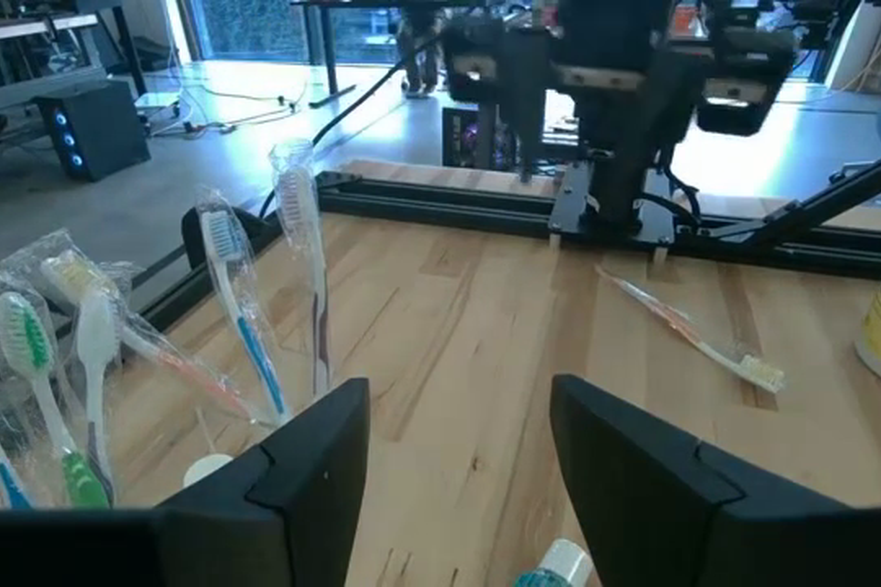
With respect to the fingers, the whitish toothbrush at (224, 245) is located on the left.
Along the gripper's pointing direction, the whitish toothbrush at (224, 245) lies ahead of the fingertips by 200 mm.
